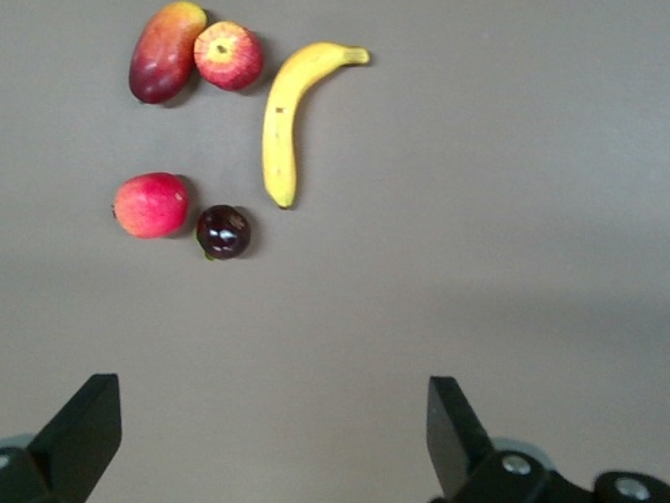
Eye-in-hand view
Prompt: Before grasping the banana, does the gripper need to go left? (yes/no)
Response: No

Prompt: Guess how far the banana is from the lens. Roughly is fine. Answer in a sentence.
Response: From where the picture was taken, the banana is about 55 cm away.

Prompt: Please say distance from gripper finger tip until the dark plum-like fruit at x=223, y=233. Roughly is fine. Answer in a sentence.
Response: The Euclidean distance from the gripper fingertips to the dark plum-like fruit at x=223, y=233 is 41 cm.

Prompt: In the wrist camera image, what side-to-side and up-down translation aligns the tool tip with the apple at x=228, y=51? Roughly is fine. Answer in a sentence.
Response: To center the apple at x=228, y=51 on the tool axis, the gripper moves 7 cm to the left and 19 cm up.

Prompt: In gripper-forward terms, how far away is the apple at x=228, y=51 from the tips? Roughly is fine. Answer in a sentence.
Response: Ignoring sideways offset, the apple at x=228, y=51 is ahead of the fingertips along the gripper's axis by 39 cm.

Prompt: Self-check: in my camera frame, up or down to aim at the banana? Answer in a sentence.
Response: To face the banana head-on, the arm should shift in its camera frame up.

